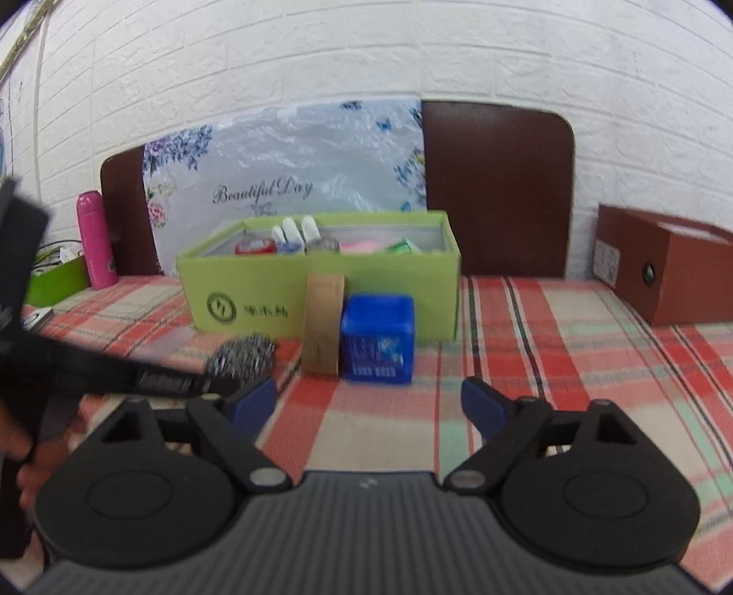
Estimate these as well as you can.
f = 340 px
Which image direction, right or left, takes a centred tool away from the light green box at (232,294)?
right
Suppose a fan blew on the light green box at (232,294) from the side that faces the centre of the picture. Which way would it get pushed, right or left?
left
